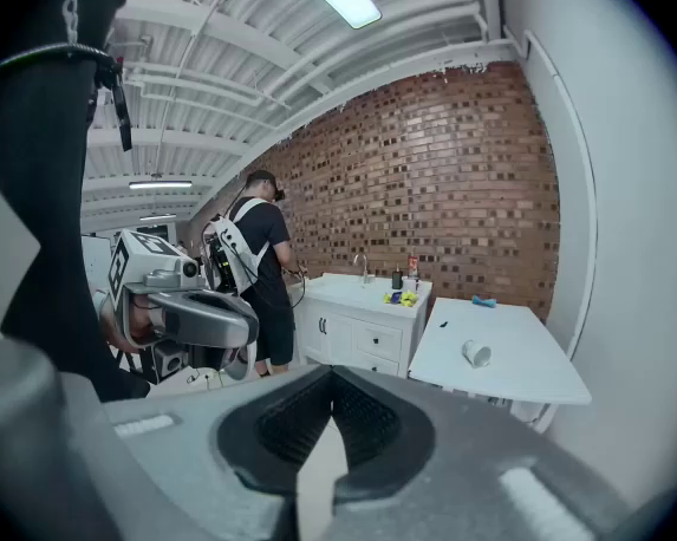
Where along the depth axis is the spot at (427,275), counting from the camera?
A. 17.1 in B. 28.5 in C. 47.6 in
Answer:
C. 47.6 in
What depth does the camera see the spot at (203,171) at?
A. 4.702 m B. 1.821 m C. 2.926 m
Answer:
C. 2.926 m
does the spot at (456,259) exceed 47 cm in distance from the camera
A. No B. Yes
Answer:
B. Yes
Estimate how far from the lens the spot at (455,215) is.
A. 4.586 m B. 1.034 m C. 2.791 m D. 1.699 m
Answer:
B. 1.034 m
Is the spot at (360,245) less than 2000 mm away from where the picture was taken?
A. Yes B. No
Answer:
A. Yes
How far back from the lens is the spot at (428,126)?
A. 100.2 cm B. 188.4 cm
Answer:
A. 100.2 cm
